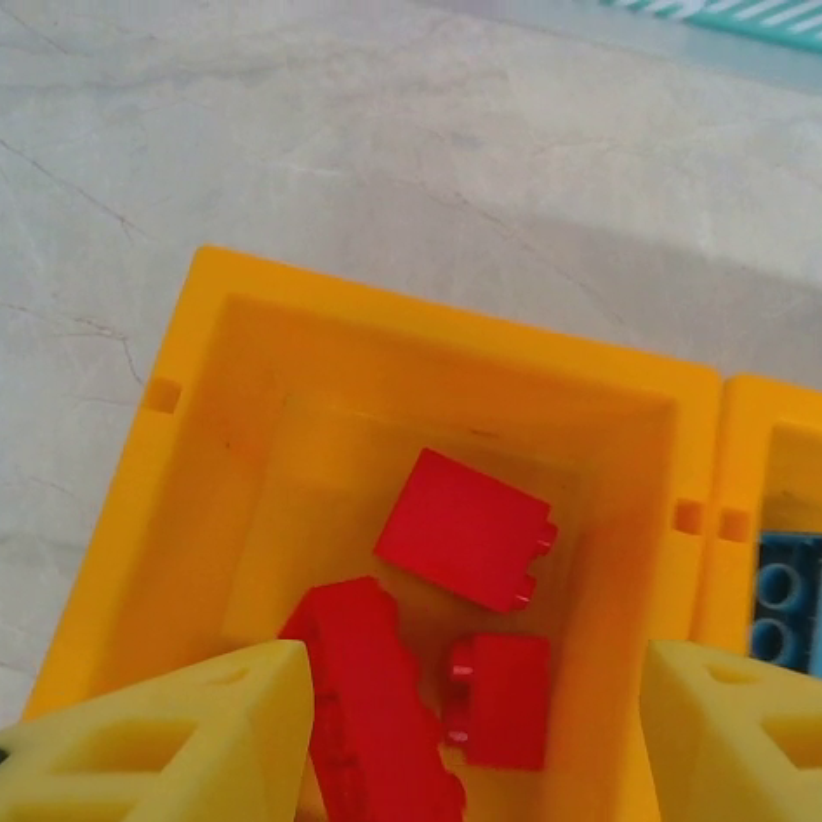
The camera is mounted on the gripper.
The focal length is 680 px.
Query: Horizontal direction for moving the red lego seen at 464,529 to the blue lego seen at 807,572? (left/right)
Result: Right
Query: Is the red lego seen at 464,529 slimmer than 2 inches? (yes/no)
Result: Yes
